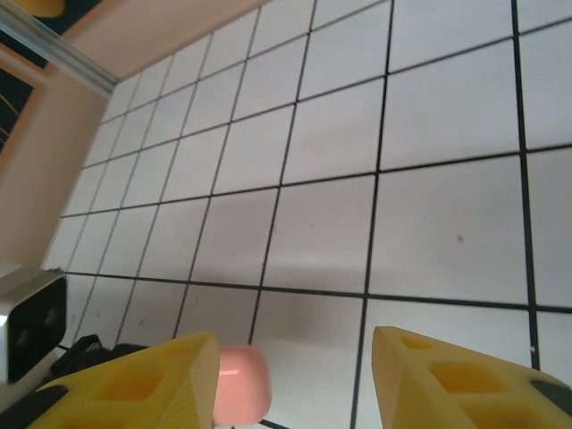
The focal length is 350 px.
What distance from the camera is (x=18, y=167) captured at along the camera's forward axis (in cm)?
65.6

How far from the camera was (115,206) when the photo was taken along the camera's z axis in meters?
0.535

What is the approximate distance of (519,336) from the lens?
0.637 ft

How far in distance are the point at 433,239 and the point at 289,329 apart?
0.426ft

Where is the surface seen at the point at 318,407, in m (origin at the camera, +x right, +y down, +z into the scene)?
(0.023, 0.131, 0.244)

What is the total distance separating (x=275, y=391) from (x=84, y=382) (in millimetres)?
228

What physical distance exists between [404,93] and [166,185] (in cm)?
31.7

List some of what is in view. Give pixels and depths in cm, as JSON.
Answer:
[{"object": "case", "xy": [242, 384], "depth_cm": 17.0}]

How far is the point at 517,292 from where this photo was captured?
7.97 inches

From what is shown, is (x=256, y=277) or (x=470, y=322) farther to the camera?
(x=256, y=277)

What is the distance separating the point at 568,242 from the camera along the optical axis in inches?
7.75

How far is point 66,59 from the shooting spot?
721 millimetres

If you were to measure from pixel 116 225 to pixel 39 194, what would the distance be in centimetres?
29.0

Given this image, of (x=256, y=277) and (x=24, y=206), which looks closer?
(x=256, y=277)

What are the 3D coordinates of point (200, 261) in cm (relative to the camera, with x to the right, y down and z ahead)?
(-9.0, 4.6, 37.4)

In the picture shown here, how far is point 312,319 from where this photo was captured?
27.2cm

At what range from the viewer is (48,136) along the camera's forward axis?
69.8 cm
